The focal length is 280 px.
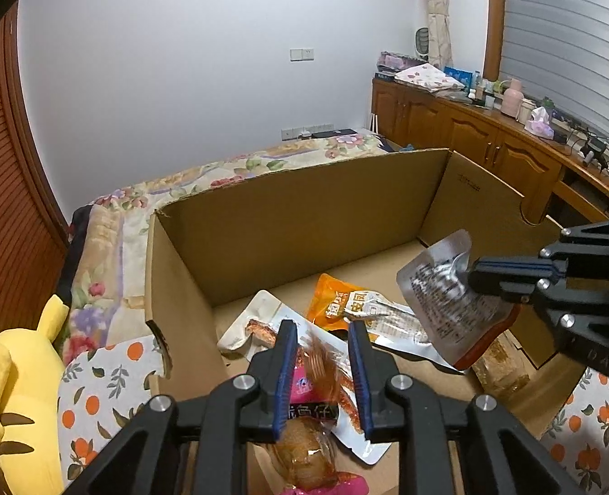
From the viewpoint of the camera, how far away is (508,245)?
221 mm

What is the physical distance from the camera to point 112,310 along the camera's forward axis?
53.5 cm

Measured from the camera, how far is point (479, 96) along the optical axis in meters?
1.29

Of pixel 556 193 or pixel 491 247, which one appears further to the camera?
pixel 556 193

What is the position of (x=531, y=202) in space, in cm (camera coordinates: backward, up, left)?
(-100.6, 23.2, -109.2)

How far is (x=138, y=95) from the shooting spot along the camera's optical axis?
1.34m

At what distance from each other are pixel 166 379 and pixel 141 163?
1976mm

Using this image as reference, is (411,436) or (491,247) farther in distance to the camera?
(491,247)

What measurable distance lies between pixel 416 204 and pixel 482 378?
7.94 inches

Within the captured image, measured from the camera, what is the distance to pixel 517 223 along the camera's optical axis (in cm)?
20.7

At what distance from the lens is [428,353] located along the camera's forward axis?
21.2cm

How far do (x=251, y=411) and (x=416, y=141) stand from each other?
1974 millimetres

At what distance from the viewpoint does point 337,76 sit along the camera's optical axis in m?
1.78

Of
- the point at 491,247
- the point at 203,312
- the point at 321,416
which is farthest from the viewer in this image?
the point at 491,247

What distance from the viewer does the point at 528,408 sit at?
0.374 ft

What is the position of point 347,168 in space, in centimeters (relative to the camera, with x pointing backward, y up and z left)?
(-24.0, 7.0, -3.8)

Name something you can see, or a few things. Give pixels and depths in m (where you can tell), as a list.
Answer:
- orange-print cover [99, 391]
- yellow plush toy [13, 400]
- cardboard box [308, 219]: 0.255 m
- pink-ended pouch [315, 468]: 0.134 m
- silver pouch [451, 300]: 0.156 m
- orange packet [342, 305]: 0.249 m

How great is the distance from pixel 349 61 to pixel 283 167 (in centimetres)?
129.0
